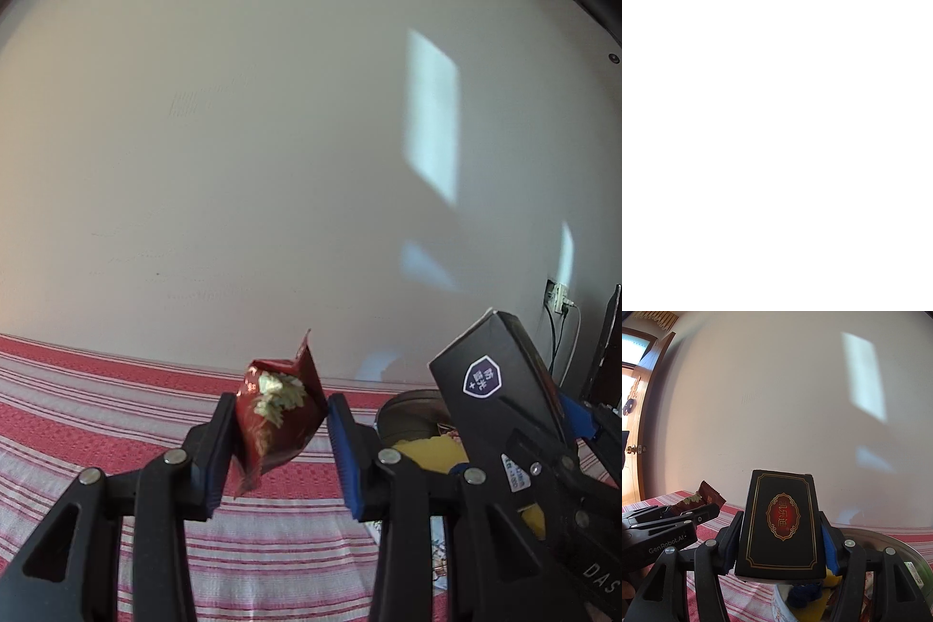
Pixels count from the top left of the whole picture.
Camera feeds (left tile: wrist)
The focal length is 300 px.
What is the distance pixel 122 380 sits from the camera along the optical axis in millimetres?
320

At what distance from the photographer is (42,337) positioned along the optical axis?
321 millimetres

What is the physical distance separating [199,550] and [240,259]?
34.1 cm

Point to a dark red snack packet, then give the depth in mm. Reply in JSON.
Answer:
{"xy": [279, 421], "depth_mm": 84}

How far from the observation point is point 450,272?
1.603ft

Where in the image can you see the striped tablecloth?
(27,417)

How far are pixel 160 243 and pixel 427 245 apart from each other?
0.410m

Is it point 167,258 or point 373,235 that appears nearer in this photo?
point 167,258

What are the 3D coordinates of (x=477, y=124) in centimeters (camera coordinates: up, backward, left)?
(37.6, -43.2, -34.1)

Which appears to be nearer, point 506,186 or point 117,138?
point 117,138

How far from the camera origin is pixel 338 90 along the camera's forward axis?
14.12 inches

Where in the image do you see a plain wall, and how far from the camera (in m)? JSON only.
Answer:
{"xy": [242, 191], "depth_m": 0.367}

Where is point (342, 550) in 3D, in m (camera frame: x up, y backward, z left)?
(-0.171, -0.161, -0.028)

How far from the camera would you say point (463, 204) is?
463mm

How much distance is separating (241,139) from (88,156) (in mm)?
227

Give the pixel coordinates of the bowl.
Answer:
[409,407]

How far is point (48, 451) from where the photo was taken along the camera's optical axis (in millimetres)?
158

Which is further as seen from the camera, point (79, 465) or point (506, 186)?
point (506, 186)

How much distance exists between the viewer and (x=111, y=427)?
0.231 m

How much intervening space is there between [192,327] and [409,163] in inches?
16.60

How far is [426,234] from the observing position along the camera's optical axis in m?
0.456

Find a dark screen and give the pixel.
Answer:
[616,345]
